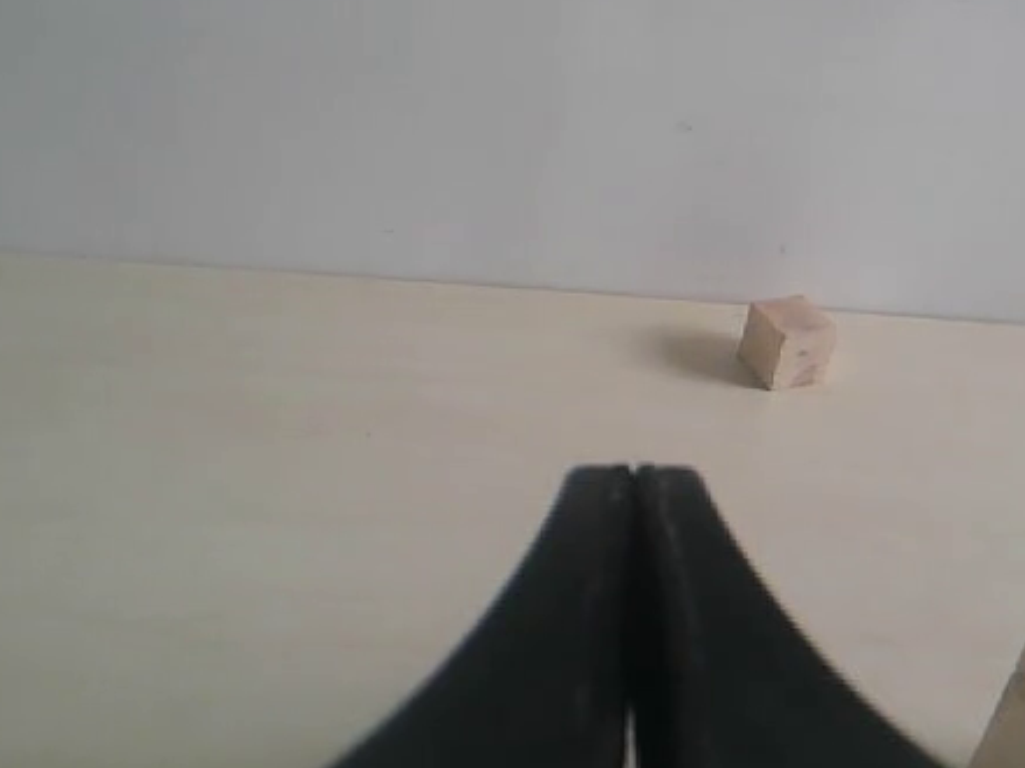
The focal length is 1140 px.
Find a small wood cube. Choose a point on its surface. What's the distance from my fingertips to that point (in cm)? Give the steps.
Where the fingertips would meet: at (647, 551), depth ≈ 12.0 cm
Small wood cube: at (788, 338), depth ≈ 67.0 cm
Ahead = object depth − fingertip depth = 67.0 − 12.0 = 55.0 cm
Right of the fingertips ≈ 9.0 cm
Down from the fingertips ≈ 2.2 cm
Total distance = √(ahead² + right² + down²) = √(55.0² + 9.0² + 2.2²) = 55.8 cm
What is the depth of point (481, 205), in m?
0.71
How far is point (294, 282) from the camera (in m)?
0.71
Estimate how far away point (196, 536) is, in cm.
52.3
